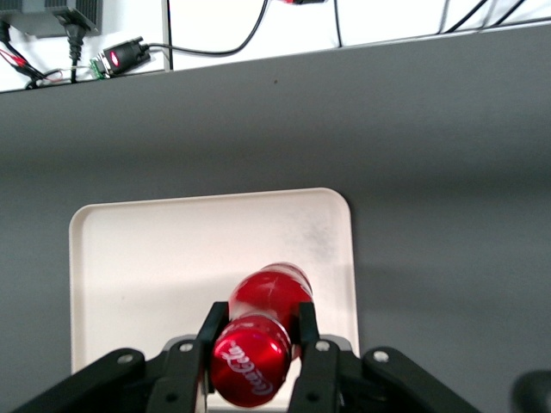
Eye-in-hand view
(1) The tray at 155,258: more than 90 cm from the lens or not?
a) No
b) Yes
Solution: a) No
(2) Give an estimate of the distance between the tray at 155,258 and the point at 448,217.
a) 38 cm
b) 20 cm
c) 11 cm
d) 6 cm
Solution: a) 38 cm
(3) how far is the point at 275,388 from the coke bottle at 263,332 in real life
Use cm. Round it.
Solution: 2 cm.
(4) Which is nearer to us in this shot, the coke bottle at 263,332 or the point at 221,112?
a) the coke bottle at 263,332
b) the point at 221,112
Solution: a) the coke bottle at 263,332
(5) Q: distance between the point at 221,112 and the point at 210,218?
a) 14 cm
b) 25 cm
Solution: a) 14 cm
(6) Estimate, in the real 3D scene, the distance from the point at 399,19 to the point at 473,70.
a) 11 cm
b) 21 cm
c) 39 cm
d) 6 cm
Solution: a) 11 cm
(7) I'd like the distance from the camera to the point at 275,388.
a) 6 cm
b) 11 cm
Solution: b) 11 cm
